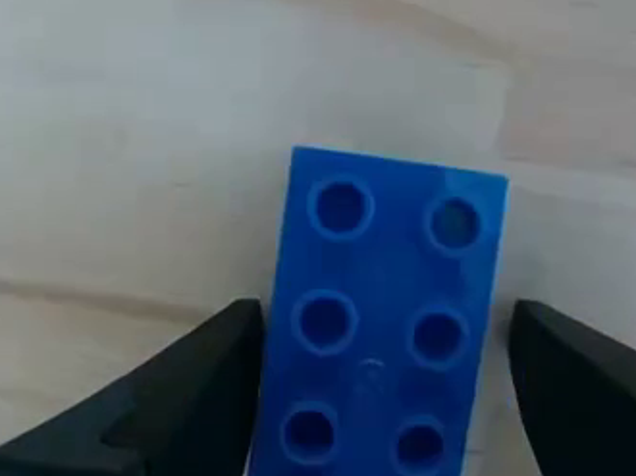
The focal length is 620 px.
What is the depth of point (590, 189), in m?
0.108
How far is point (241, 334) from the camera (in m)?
0.091
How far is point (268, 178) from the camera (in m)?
0.107
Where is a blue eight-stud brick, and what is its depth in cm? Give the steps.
Position in the image: (380, 357)
Edge pixels: (264, 354), (476, 384)
Span in the image = sqrt((476 - 264)^2 + (384 - 354)^2) = 214 px
Physical span: about 3.1 cm
Depth = focal length * physical span / span in the image = 620 * 3.1 / 214 = 9.0 cm
